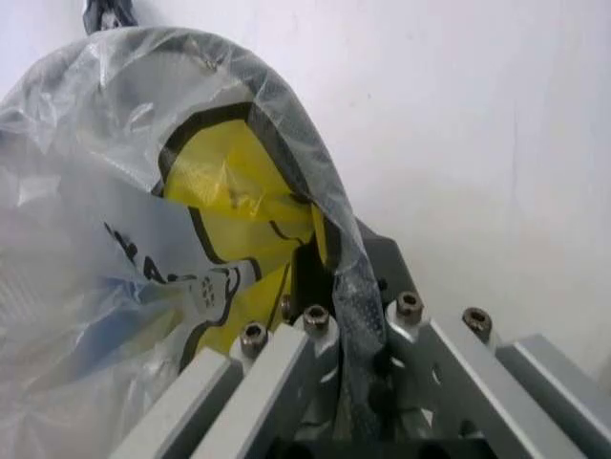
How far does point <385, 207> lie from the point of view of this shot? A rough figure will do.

In camera coordinates, point <385, 207> has a depth of 36 cm.

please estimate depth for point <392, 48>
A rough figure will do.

Relative to the camera, point <392, 48> sits at a depth of 33 cm.

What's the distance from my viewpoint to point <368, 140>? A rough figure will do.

The distance between the lens and point <368, 140> is 35 cm.

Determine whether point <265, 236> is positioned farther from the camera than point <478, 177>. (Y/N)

N

